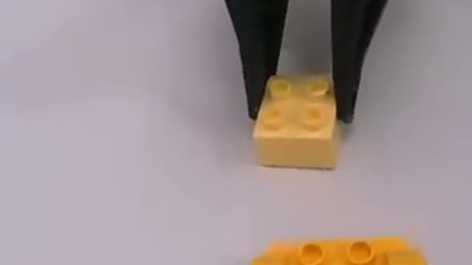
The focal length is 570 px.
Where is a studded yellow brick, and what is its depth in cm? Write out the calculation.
Pixel: (298, 133)
Opposite edges: (295, 78), (295, 166)
Apparent size = 166 − 78 = 88 px
Actual size ≈ 3.8 cm
Depth = focal length × actual size / apparent size = 570 × 3.8 / 88 = 24.6 cm
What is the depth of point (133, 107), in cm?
27.3
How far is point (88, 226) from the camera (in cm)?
23.0
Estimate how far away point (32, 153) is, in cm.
26.1
